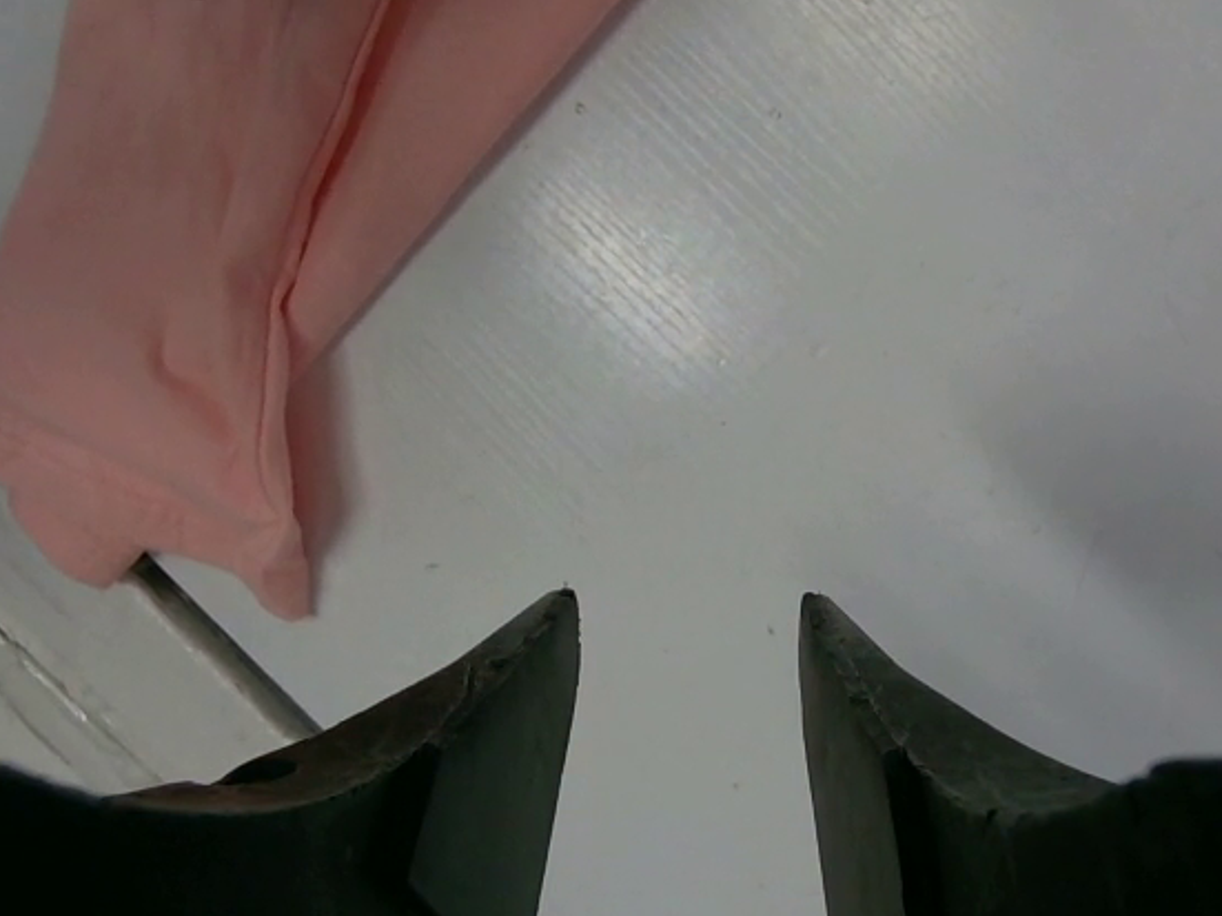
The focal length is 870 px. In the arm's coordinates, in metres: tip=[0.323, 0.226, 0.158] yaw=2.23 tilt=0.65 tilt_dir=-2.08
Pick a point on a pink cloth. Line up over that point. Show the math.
Pink cloth: pixel (251, 147)
Going straight down, the gripper lands at: (835, 439)
Error right in the picture ~ -0.204 m
Error up in the picture ~ 0.095 m
Picture right, in the arm's axes = (cos(yaw), sin(yaw)) = (cos(2.23), sin(2.23)) = (-0.612, 0.790)
Picture up, in the arm's axes = (-sin(yaw), cos(yaw)) = (-0.790, -0.612)
Move = error right * picture right + error up * picture up = -0.204 * (-0.612, 0.790) + 0.095 * (-0.790, -0.612) = (0.050, -0.219) m
Target = tip + move = (0.323, 0.226) + (0.050, -0.219) = (0.373, 0.007) m
Length of the move = sqrt(0.050**2 + (-0.219)**2) = 0.225 m
Lined up to begin with (within 0.02 m)? 0.225 >= 0.02, so no
